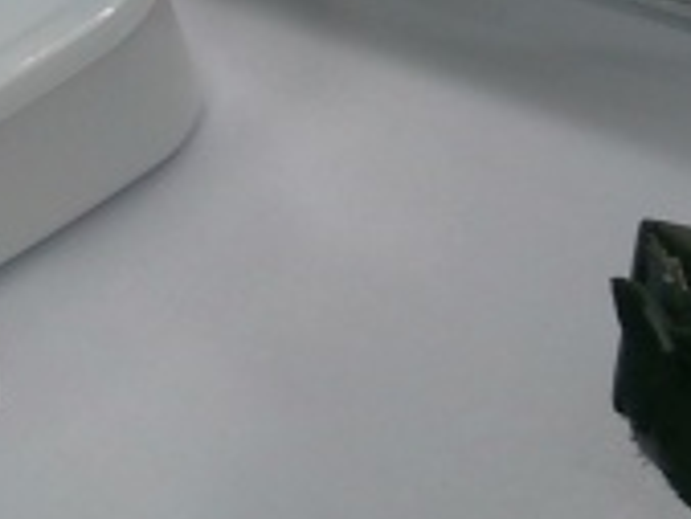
Between the spot at 533,22 and the spot at 537,292, the one that lies farther from the camera is the spot at 533,22.
As the crow flies, the spot at 533,22 to the spot at 42,435 is 17.7 cm.
The straight-line distance between the spot at 382,165 and the spot at 537,292 is 5.4 cm.
The depth at the spot at 42,435 is 22.0 cm.
